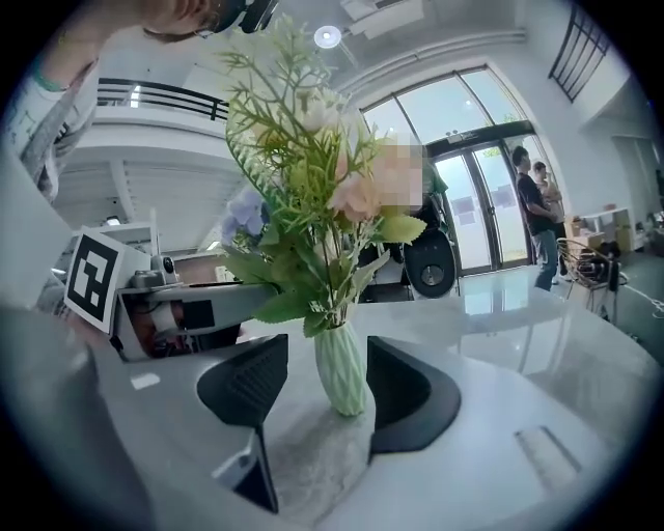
Question: what is distance of the spot at pixel <296, 330> to the camera
Use m.
Answer: 0.46

Question: Depth comparison between the spot at pixel <305, 375> and the spot at pixel <460, 189>: which is farther?
Answer: spot at pixel <460, 189>

Question: How far is the spot at pixel <462, 284> from the spot at pixel <460, 189>, in m?
Answer: 1.77

Question: what depth is the spot at pixel <243, 178> at
Use m.
Answer: 2.30

Question: What's the spatial distance between the spot at pixel <243, 178> and the spot at pixel <305, 375>, in m?
Answer: 2.96

Question: How far is the spot at pixel <462, 165> from me, looking through this camera, in m?
Answer: 2.16

Question: What's the distance to the spot at pixel <462, 284> from the camera position, in m?
Answer: 2.15

